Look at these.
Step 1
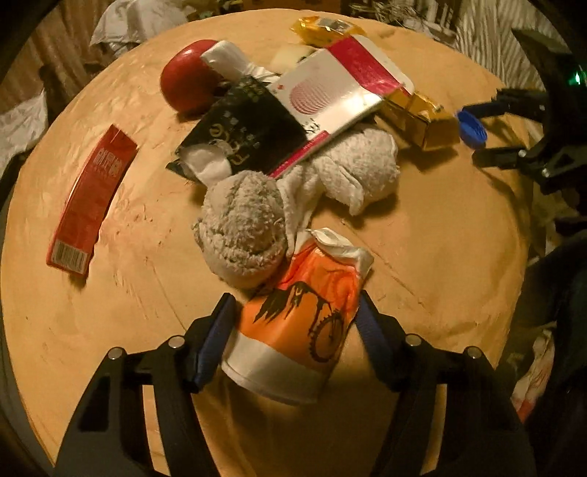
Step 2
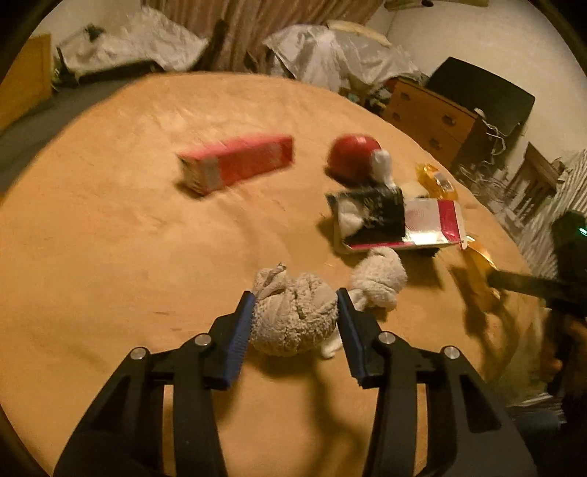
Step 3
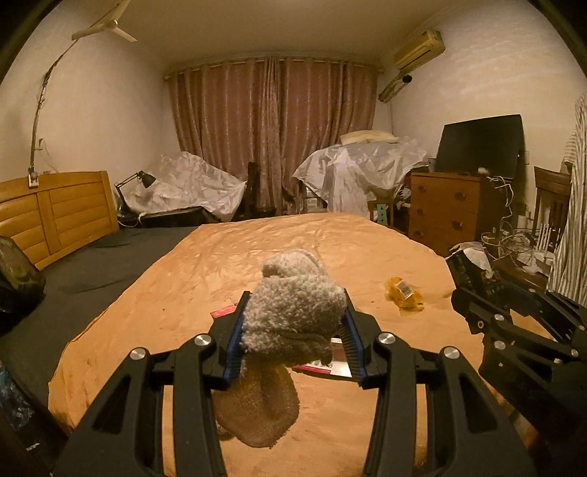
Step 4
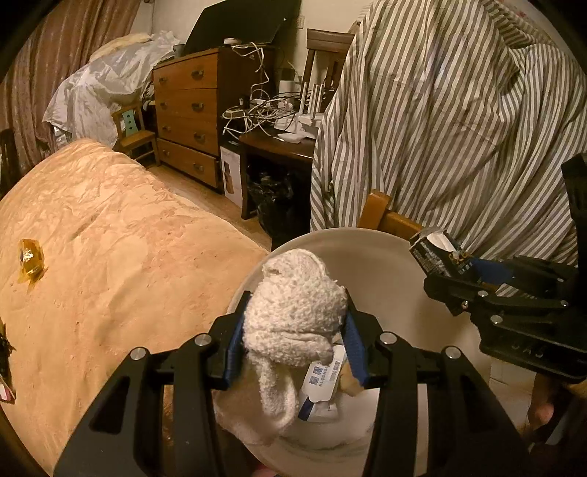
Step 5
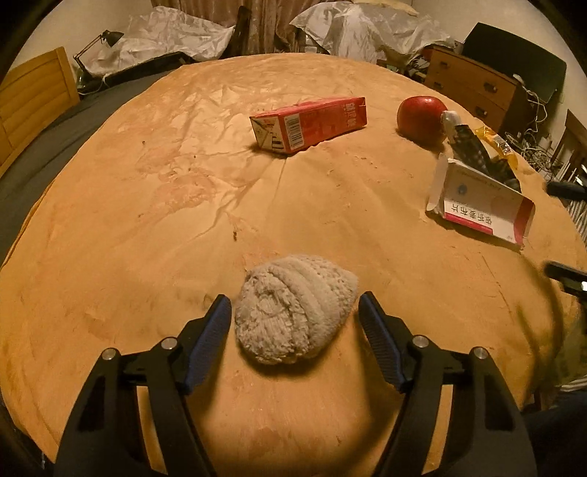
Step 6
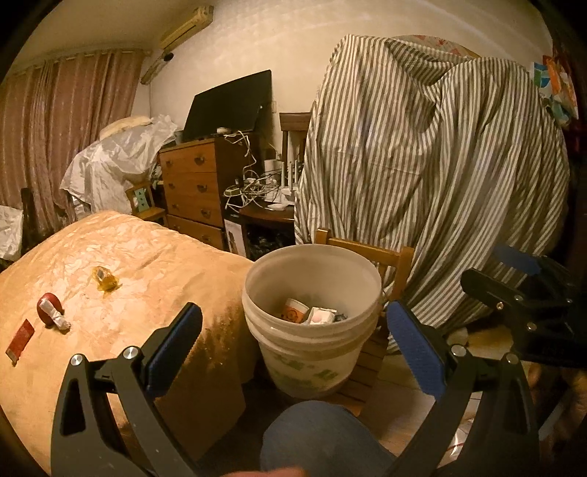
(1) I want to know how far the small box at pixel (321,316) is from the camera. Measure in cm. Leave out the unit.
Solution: 48.6
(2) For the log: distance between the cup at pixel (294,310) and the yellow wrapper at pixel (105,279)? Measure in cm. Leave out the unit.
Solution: 46.0
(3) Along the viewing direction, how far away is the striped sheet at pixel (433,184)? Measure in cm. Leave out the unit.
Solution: 68.6
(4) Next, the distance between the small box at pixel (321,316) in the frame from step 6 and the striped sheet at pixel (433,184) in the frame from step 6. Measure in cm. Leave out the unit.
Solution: 61.4
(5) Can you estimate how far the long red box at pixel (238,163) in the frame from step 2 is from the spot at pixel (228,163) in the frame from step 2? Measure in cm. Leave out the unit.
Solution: 1.3
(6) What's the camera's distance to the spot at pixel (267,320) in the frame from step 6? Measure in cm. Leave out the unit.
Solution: 30.7
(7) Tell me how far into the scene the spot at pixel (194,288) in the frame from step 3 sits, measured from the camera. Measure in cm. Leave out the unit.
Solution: 59.6
